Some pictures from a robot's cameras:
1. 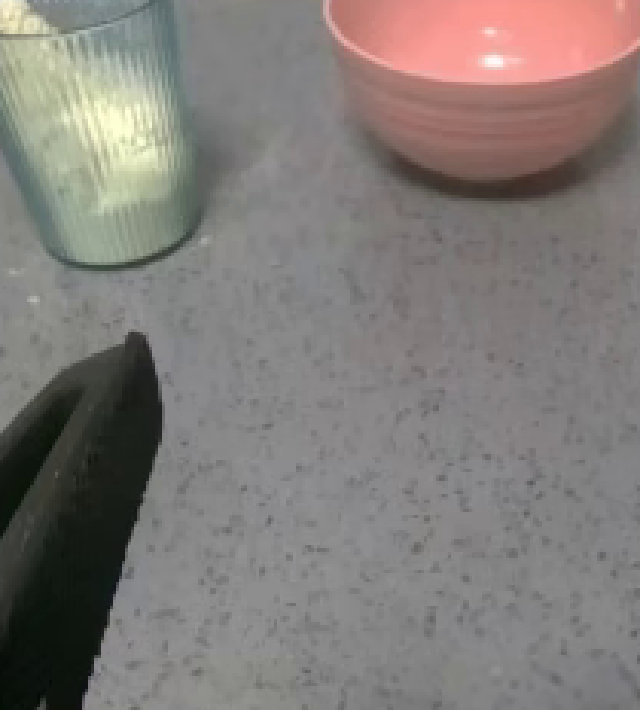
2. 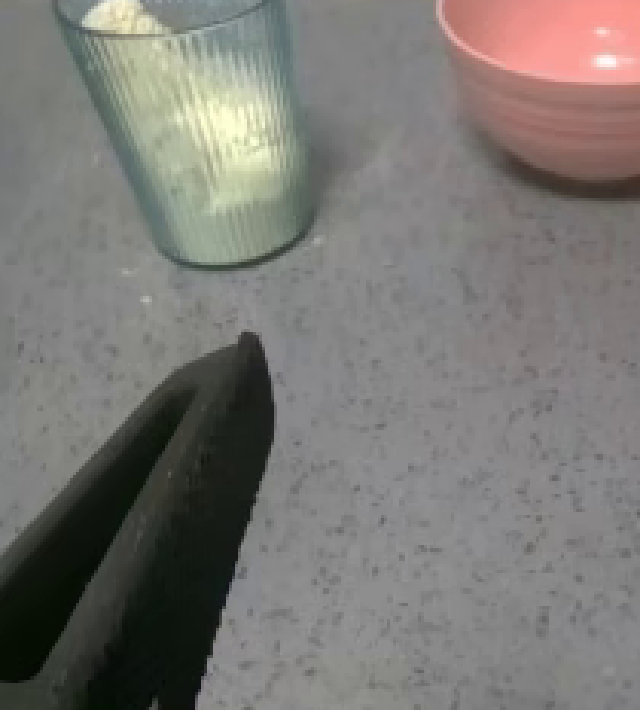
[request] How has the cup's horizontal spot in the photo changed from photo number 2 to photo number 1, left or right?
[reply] left
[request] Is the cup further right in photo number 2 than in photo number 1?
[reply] yes
